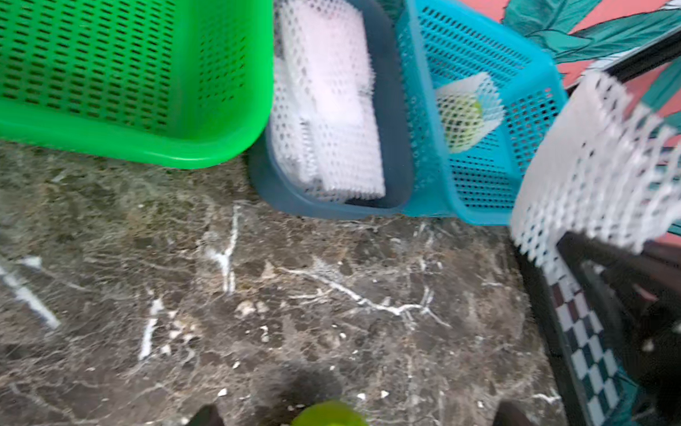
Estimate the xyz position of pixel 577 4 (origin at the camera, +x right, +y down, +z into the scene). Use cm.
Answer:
(36.8, -30.3, 58.0)

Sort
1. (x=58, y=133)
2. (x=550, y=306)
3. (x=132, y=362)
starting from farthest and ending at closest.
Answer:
1. (x=550, y=306)
2. (x=132, y=362)
3. (x=58, y=133)

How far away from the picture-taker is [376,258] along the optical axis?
0.42m

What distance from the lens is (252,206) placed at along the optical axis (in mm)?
350

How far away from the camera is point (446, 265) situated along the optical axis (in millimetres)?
486

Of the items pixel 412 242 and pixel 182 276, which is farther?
pixel 412 242

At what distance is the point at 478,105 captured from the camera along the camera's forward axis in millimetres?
448

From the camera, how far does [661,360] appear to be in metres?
0.19

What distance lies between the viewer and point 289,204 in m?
0.33

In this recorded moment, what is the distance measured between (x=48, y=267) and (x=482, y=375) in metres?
0.45

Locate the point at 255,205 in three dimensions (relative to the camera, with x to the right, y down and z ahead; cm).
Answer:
(-7.6, -0.7, 35.2)

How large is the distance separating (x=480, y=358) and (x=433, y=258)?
13.0 cm

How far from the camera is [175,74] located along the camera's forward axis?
1.096ft

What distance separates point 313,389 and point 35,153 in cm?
26.6

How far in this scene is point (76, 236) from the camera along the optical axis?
270 mm

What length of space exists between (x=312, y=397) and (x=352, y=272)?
115 millimetres

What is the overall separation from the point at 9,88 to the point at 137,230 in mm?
118

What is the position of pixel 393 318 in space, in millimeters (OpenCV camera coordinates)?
(57, 105, 413)

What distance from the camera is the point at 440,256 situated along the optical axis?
485 mm

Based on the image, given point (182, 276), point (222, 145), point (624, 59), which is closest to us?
point (222, 145)

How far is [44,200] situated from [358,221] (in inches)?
10.45

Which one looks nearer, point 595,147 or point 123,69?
point 595,147

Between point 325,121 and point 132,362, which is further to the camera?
point 325,121
